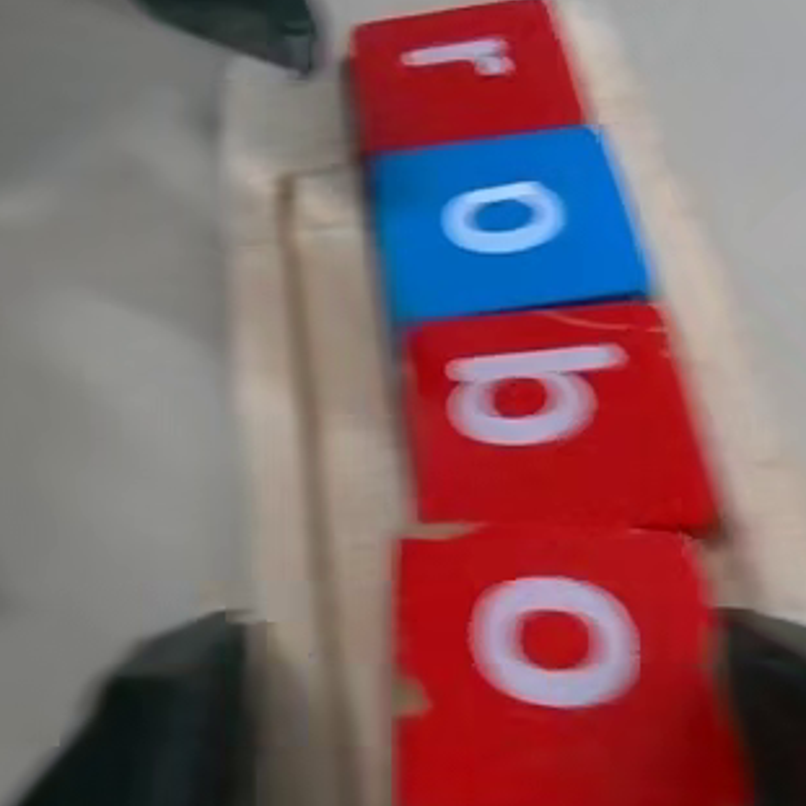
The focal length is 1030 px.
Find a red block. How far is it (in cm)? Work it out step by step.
Position in the image: (561, 732)
Edges: (410, 693), (716, 693)
Apparent span = 716 - 410 = 306 px
Real span ≈ 2.8 cm
Distance from the camera = focal length · real span / apparent span = 1030 · 2.8 / 306 = 9.4 cm
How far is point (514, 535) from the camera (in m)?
0.106
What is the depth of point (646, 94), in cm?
15.2
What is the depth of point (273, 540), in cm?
11.3
